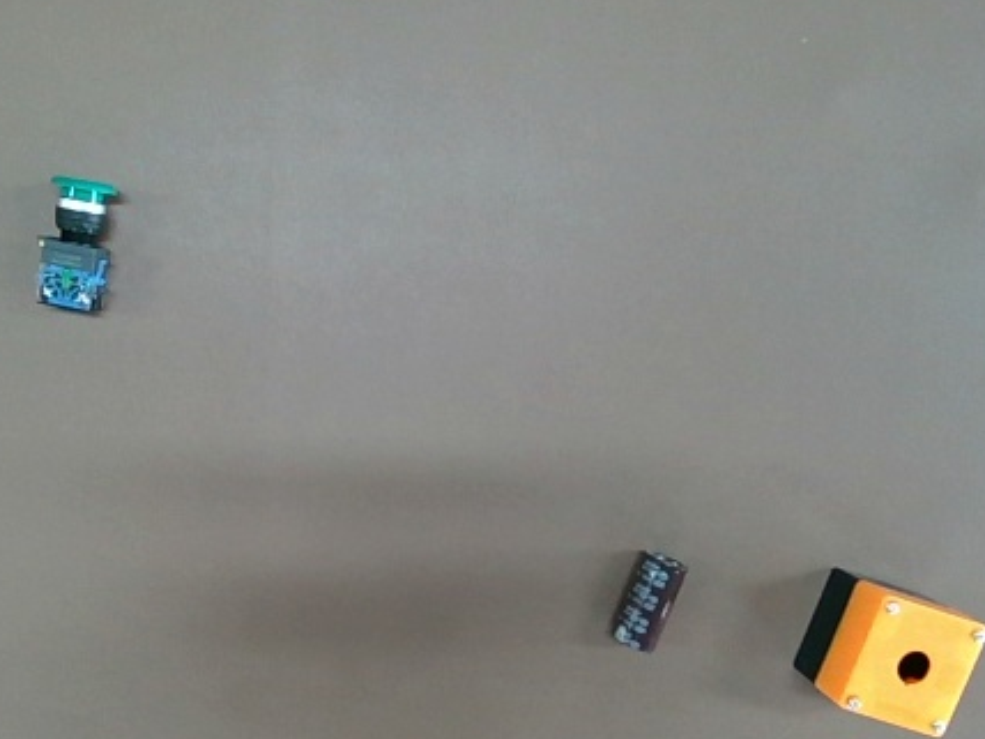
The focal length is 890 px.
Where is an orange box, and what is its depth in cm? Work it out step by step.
Position in the image: (889, 654)
Edges: (865, 714), (913, 594)
Size in pixels = √((913 - 865)² + (714 - 594)²) = 129 px
Actual size ≈ 8.1 cm
Depth = focal length · actual size / size in pixels = 890 · 8.1 / 129 = 55.9 cm
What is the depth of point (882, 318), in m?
0.576
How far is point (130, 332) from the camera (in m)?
0.574
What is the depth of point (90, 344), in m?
0.574
